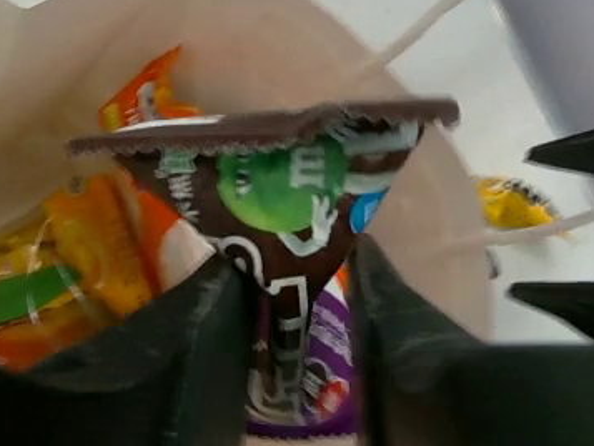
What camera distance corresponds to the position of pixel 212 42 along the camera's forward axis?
0.235m

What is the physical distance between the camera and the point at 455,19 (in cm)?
59.7

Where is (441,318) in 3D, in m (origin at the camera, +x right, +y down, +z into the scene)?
(0.021, 0.014, 0.094)

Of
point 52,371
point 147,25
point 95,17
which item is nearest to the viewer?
point 52,371

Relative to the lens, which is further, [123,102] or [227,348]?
[123,102]

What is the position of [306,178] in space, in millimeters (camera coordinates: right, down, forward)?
(2, -8, 112)

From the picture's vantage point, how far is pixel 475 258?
0.731 feet

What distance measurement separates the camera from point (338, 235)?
0.116 m

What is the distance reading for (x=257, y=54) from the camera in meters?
0.234

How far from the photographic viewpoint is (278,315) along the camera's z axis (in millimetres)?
124

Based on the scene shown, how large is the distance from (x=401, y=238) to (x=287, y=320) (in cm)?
12.8

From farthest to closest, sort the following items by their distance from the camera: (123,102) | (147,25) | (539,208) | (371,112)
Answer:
1. (539,208)
2. (123,102)
3. (147,25)
4. (371,112)

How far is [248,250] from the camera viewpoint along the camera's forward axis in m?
0.119

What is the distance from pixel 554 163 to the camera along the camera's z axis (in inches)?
14.84

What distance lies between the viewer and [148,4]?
20.6cm

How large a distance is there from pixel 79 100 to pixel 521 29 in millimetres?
528

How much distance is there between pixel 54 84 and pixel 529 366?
253 millimetres

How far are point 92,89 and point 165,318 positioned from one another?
201 millimetres

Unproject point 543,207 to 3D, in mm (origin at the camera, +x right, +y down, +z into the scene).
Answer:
(212, -14, 552)

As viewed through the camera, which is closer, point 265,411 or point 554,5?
point 265,411

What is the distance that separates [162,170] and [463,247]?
0.451ft

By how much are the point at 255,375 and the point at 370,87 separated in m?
0.120
